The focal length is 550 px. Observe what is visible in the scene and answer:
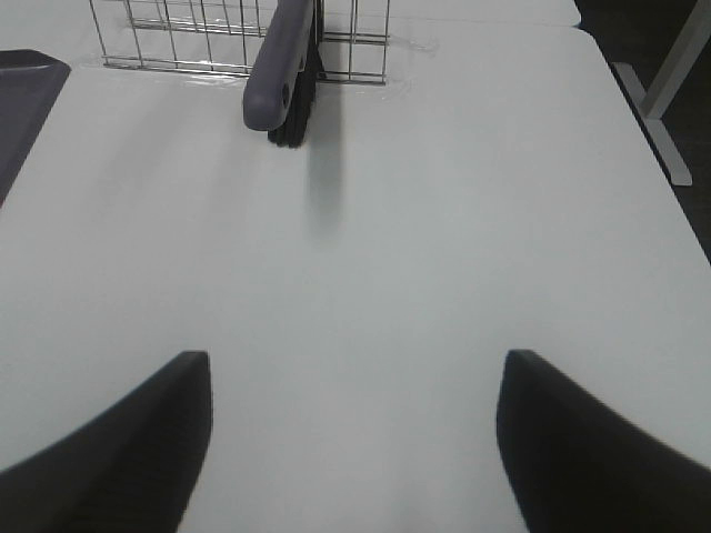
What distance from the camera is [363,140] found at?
532 millimetres

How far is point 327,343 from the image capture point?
38.8cm

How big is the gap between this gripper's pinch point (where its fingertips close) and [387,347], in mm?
272

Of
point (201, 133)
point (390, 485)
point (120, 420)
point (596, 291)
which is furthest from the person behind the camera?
point (201, 133)

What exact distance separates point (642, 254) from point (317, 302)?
0.874 feet

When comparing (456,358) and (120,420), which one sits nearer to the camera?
(120,420)

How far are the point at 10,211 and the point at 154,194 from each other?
11.2cm

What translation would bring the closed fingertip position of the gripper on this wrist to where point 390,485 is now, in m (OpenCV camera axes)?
(0.020, 0.109, 0.208)

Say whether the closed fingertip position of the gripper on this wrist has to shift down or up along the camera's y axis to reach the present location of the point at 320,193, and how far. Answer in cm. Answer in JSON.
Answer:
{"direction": "up", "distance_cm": 7.8}

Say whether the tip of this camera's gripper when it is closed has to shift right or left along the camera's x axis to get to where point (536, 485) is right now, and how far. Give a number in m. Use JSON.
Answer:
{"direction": "right", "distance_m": 0.033}

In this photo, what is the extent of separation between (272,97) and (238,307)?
15.1cm

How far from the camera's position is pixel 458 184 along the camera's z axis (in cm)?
49.7

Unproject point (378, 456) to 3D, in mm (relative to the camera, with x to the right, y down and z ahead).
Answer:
(14, 127, 339)

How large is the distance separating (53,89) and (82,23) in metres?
0.129

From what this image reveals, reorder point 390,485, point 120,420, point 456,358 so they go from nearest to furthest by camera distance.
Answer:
point 120,420
point 390,485
point 456,358

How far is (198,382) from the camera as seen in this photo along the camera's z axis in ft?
0.354

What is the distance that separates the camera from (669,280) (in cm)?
43.7

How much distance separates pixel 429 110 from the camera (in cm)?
56.5

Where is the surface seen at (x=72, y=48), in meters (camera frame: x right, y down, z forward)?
(-0.308, -0.217, 0.611)

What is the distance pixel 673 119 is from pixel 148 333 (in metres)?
1.962

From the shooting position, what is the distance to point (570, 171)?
51.5 cm

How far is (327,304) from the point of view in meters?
0.409

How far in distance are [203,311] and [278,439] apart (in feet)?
0.364

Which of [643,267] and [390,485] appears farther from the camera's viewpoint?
[643,267]

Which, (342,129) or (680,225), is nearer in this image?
(680,225)

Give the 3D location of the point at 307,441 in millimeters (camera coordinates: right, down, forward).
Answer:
(-30, 119, 343)

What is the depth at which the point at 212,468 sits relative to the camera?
1.086ft
